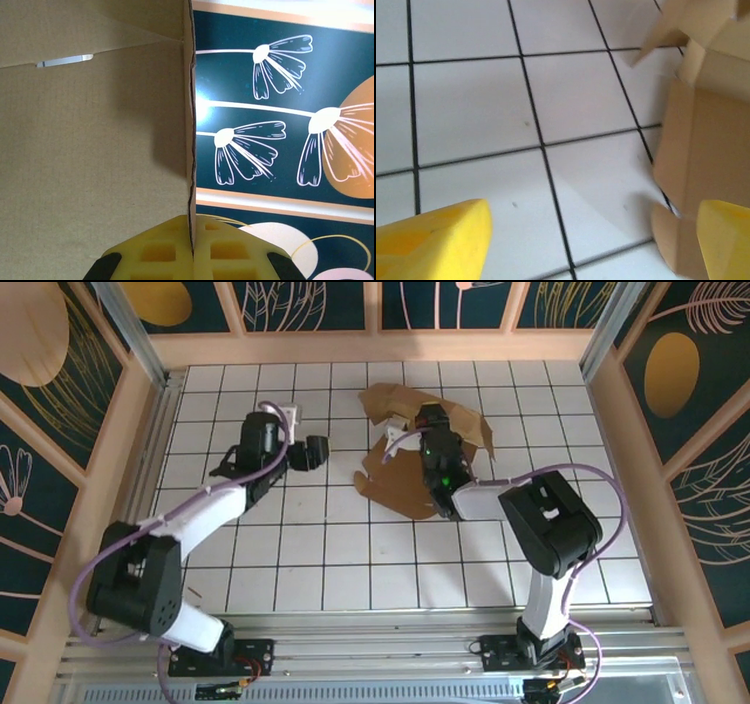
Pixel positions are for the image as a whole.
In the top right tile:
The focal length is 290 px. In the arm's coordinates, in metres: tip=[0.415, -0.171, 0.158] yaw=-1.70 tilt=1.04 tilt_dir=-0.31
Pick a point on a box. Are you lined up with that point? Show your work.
Box: at (743, 122)
Spot straight below the gripper: (535, 253)
Gap right in the picture ~ 0.215 m
Gap up in the picture ~ 0.135 m
Picture right, in the arm's axes = (cos(yaw), sin(yaw)) = (cos(-1.70), sin(-1.70)) = (-0.129, -0.992)
Picture up, in the arm's axes = (-sin(yaw), cos(yaw)) = (0.992, -0.129)
Move = gap right * picture right + gap up * picture up = 0.215 * (-0.129, -0.992) + 0.135 * (0.992, -0.129) = (0.106, -0.231) m
Target = tip + move = (0.415, -0.171) + (0.106, -0.231) = (0.521, -0.402) m
Distance to move = sqrt(0.106**2 + (-0.231)**2) = 0.254 m
Lined up (within 0.02 m)? 0.254 >= 0.02, so no
